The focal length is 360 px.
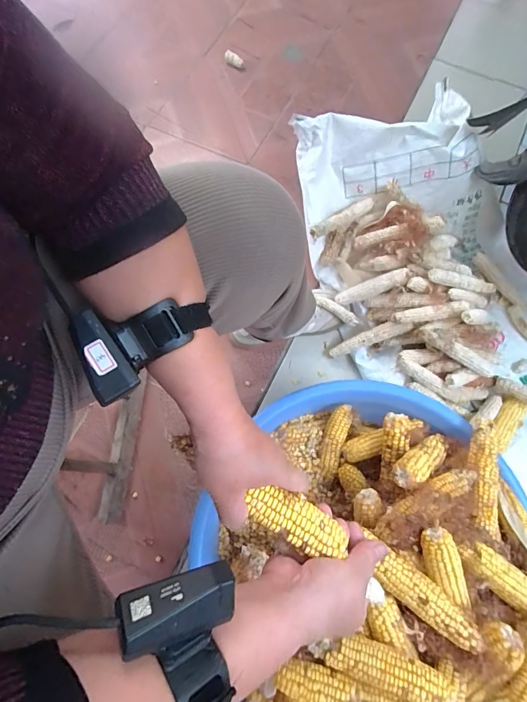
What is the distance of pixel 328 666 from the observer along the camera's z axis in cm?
38.9

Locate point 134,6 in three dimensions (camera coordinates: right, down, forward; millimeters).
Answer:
(-400, -1068, 1127)

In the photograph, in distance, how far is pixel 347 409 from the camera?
1.894 feet

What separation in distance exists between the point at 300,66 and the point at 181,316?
1023mm

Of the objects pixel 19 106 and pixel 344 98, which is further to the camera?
pixel 344 98

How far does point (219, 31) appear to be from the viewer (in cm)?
105.6

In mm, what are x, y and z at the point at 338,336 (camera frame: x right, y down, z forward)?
(160, -30, 778)

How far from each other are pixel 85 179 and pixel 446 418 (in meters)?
0.56

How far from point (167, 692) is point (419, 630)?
31.4cm

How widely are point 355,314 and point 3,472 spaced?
644mm

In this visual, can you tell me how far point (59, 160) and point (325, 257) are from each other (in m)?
0.62

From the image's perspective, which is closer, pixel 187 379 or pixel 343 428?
pixel 187 379

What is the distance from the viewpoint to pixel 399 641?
1.316 feet

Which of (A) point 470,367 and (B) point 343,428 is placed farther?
(A) point 470,367

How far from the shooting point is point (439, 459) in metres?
0.52

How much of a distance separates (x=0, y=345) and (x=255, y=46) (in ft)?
3.92

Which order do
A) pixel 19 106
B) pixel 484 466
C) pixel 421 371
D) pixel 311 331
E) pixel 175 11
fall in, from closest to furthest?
pixel 19 106 → pixel 484 466 → pixel 421 371 → pixel 311 331 → pixel 175 11

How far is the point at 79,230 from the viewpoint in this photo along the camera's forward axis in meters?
0.25

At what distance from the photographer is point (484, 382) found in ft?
2.35

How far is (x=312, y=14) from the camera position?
105.7cm

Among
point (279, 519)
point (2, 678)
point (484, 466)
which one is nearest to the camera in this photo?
point (2, 678)

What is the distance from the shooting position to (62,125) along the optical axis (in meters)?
0.20

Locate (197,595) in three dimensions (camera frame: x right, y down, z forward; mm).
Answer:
(-41, 151, 225)
